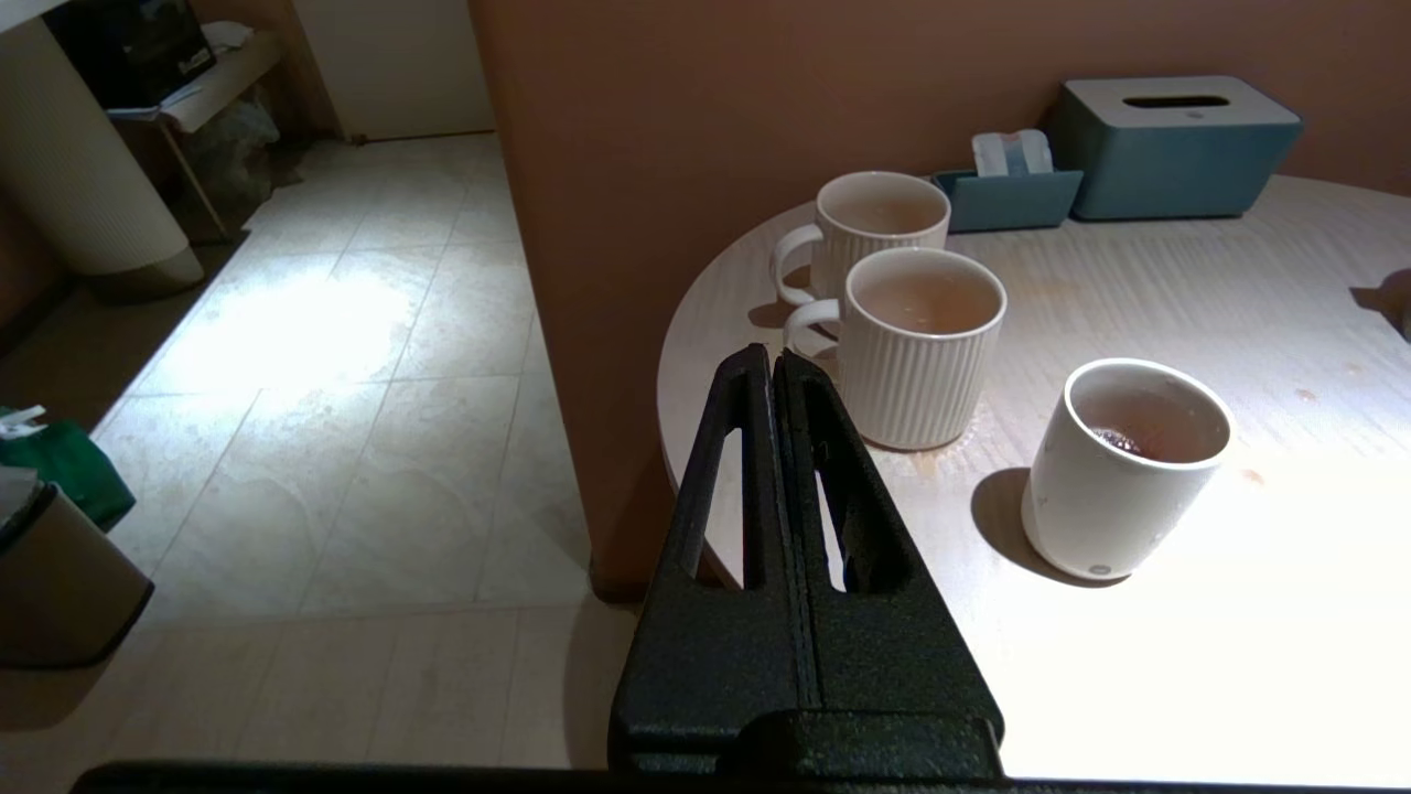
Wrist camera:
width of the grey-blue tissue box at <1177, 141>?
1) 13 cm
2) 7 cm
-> 1)
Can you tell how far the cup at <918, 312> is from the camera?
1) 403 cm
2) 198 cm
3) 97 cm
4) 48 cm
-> 4)
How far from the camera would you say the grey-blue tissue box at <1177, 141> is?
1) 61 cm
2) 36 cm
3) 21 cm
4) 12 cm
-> 1)
